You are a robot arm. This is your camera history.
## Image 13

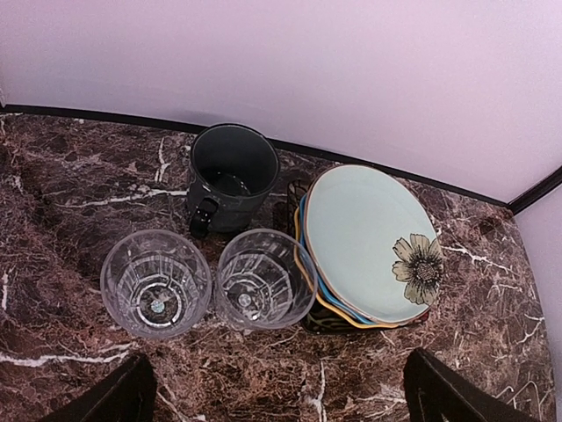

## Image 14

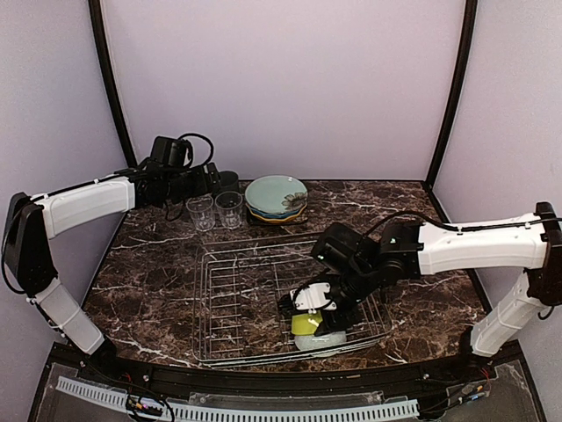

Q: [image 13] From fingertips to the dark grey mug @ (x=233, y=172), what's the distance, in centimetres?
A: 29.0 centimetres
